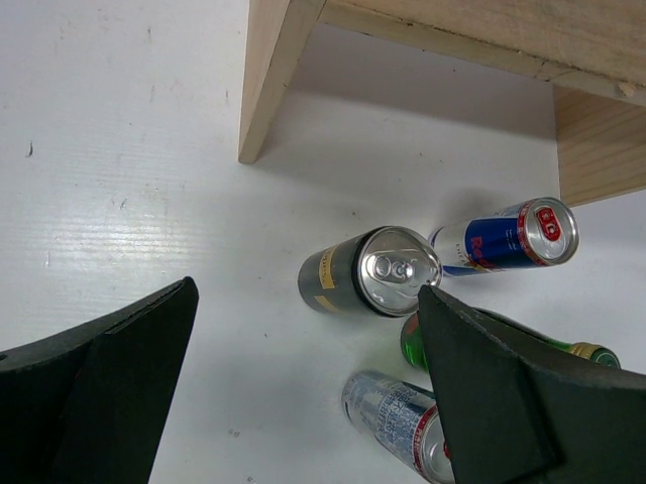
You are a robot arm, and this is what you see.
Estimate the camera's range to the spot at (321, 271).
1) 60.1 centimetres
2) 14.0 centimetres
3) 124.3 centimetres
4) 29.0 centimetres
4
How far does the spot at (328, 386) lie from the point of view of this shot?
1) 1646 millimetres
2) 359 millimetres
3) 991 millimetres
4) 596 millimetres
2
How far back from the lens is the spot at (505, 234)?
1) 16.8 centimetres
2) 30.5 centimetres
2
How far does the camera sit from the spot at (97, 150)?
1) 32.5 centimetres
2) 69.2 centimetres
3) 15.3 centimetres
1
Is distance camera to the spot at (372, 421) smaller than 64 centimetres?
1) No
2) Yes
2
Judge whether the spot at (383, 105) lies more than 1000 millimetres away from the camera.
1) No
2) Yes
1
